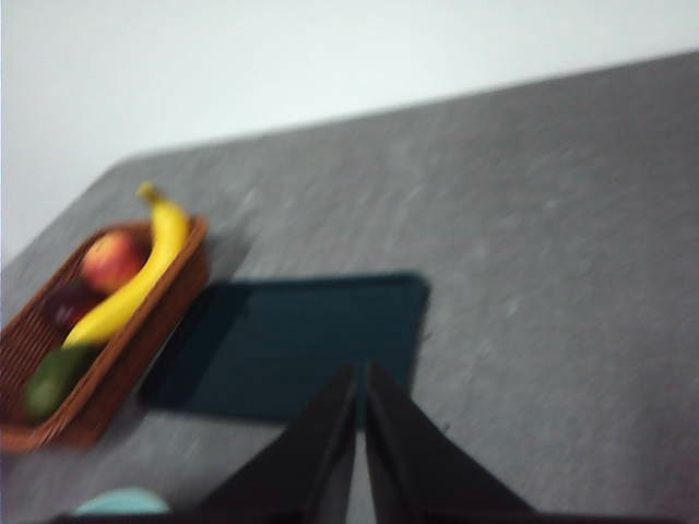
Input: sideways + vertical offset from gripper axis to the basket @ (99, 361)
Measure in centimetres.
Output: 22.9cm to the left and 17.0cm down.
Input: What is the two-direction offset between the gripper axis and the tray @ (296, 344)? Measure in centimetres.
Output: 5.7cm to the left and 16.6cm down.
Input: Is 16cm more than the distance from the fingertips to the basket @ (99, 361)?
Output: No.
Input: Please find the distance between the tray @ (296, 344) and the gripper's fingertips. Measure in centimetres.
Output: 34.1cm.
